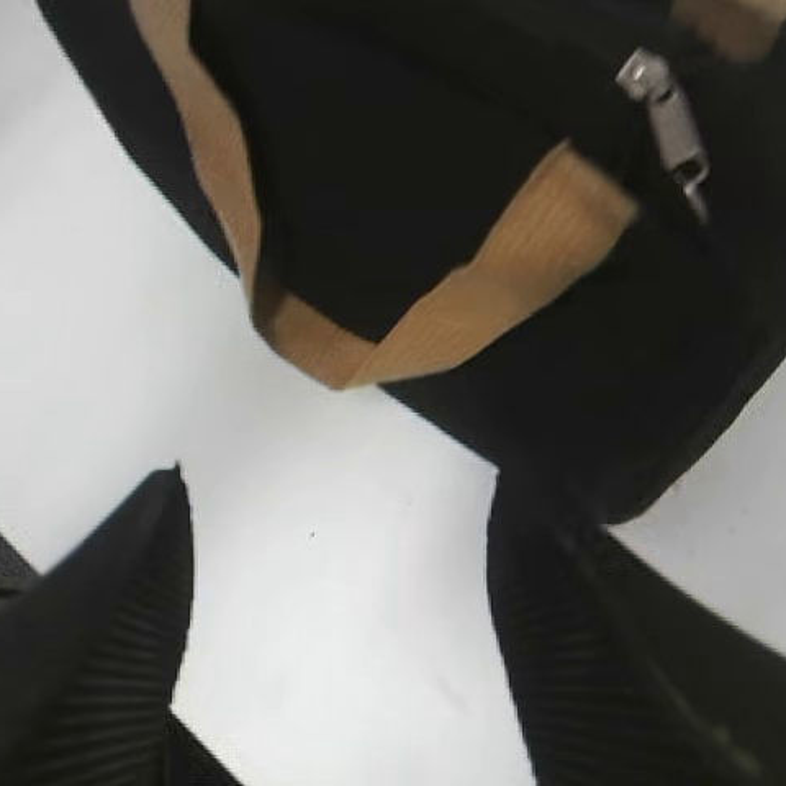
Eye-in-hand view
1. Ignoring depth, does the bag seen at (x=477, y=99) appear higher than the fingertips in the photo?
yes
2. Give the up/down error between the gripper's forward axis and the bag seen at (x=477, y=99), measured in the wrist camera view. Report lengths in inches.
up 2.0 in
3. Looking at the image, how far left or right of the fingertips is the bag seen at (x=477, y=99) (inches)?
right 1.3 in
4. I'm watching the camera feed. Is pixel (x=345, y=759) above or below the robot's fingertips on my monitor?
below
